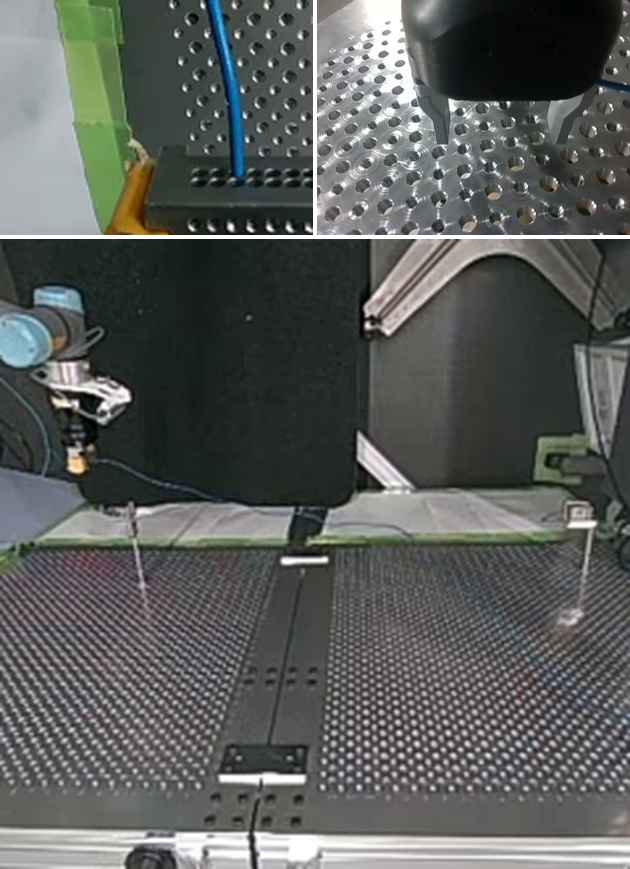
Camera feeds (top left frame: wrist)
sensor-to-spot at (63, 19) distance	40.8 centimeters.
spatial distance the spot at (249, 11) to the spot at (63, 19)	12.5 centimeters.
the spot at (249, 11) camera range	36.2 centimeters.
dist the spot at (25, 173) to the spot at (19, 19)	13.7 centimeters.
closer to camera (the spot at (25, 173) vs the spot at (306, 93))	The spot at (306, 93).
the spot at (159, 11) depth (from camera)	38.2 centimeters.
